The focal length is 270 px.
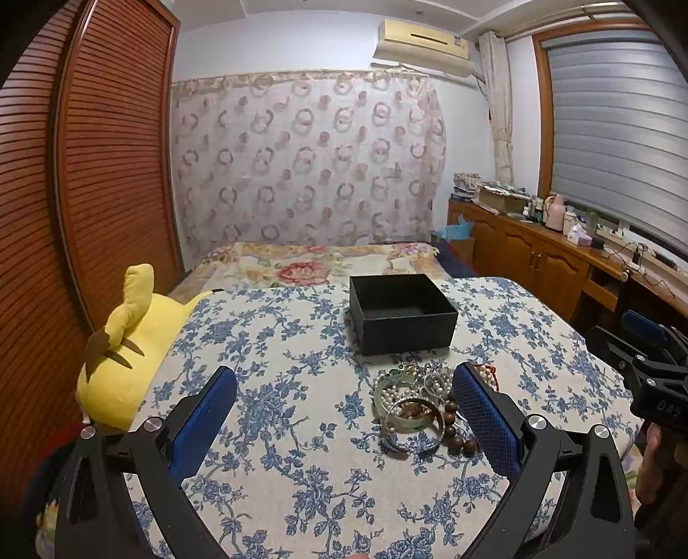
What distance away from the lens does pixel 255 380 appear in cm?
29.2

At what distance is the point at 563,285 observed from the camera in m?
1.107

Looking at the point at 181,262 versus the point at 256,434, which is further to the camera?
the point at 181,262

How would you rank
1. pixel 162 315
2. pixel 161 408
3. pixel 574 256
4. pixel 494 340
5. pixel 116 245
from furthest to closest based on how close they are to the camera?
pixel 574 256 > pixel 116 245 > pixel 162 315 > pixel 494 340 > pixel 161 408

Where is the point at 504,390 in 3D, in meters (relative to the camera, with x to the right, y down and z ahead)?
(0.198, 0.134, 0.265)

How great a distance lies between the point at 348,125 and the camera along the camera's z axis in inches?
75.81

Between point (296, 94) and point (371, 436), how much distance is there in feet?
7.456

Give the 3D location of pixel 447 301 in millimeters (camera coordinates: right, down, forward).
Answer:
(145, 30, 355)

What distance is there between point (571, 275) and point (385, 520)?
1500mm

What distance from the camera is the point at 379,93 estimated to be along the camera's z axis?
71.95 inches

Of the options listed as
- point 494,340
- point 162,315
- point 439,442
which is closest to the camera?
point 439,442

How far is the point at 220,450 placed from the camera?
200mm

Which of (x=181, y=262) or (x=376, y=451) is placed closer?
(x=376, y=451)

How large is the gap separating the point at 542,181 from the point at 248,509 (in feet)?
7.703

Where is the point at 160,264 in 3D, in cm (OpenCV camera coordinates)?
(-84.9, -8.0, 103.2)

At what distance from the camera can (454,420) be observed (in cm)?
22.2

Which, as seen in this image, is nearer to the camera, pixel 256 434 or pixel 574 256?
pixel 256 434

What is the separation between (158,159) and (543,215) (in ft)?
7.712

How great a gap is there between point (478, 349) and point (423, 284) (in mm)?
145

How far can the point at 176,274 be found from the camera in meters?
1.198

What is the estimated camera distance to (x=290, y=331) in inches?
15.24

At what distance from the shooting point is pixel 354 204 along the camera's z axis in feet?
7.248

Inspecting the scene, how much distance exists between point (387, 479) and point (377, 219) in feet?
7.313
